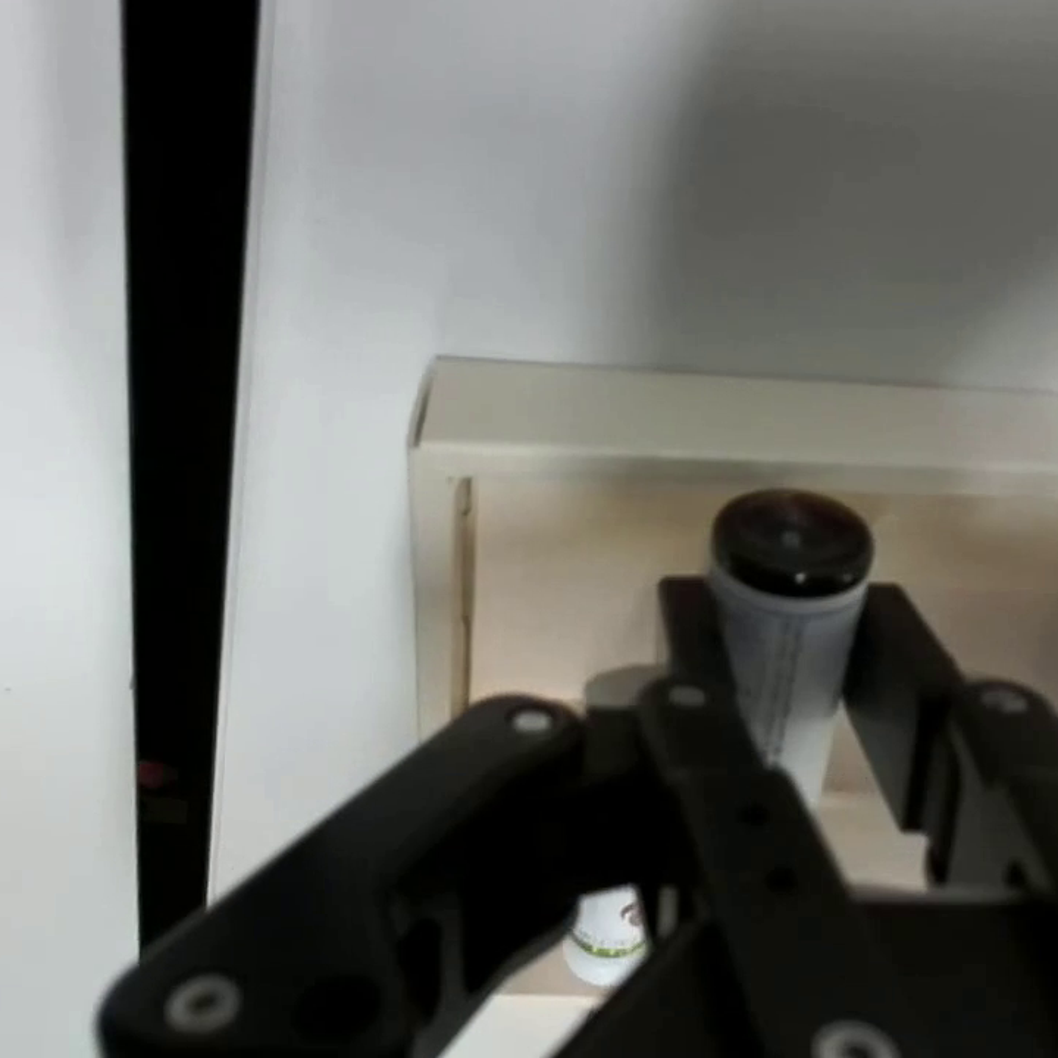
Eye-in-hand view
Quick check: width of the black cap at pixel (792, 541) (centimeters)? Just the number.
2.3
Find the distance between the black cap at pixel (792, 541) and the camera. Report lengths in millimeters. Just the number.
157
